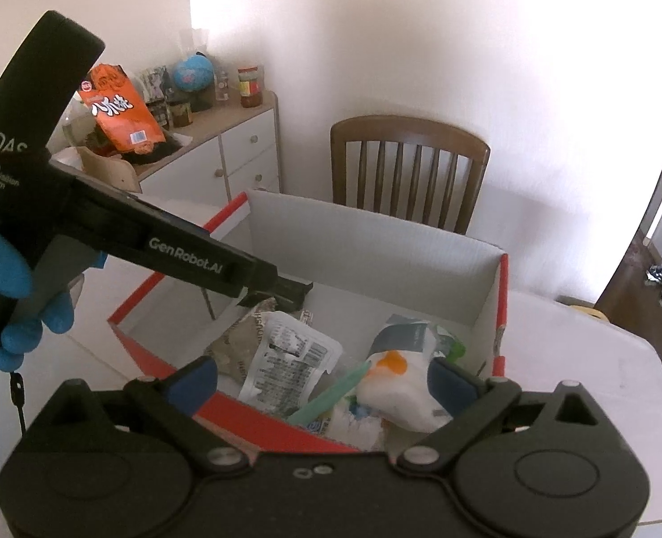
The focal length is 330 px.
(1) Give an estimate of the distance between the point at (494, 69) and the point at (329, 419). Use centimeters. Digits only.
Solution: 92.3
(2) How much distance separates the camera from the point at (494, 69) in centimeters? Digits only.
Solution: 70.4
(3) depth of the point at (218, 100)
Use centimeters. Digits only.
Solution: 102.3
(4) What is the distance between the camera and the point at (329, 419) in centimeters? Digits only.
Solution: 22.4
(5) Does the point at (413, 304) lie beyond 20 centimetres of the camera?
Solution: yes
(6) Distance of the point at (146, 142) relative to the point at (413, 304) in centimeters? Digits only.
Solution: 62.0
